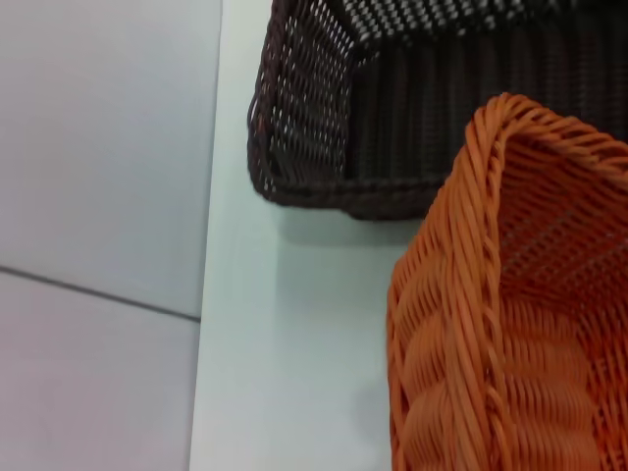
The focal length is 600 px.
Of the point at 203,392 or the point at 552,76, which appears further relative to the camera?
the point at 203,392

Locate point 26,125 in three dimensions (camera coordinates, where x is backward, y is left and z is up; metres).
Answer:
(-0.408, 0.189, 0.077)

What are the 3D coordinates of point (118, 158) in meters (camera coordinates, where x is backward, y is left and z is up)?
(-0.475, 0.149, 0.063)

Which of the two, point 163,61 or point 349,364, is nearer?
point 349,364

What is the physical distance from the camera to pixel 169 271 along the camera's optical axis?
507 millimetres

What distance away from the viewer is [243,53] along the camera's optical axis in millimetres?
568

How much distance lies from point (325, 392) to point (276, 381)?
44 millimetres

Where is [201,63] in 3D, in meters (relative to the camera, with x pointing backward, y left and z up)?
(-0.579, 0.102, 0.169)

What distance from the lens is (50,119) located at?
0.425m

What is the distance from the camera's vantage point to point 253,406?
1.505 feet

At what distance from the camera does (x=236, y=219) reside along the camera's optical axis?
51.8 centimetres

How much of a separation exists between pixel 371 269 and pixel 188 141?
0.221 meters

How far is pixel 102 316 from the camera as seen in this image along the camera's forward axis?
0.444 meters

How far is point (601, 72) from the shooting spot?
382 millimetres

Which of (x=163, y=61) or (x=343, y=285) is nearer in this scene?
(x=343, y=285)

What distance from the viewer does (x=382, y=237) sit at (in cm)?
44.1

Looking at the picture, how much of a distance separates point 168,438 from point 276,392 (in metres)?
0.100

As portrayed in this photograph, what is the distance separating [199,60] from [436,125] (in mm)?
264

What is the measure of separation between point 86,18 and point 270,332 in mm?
282

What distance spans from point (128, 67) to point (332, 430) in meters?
0.331

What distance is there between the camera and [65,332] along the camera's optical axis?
41.4cm
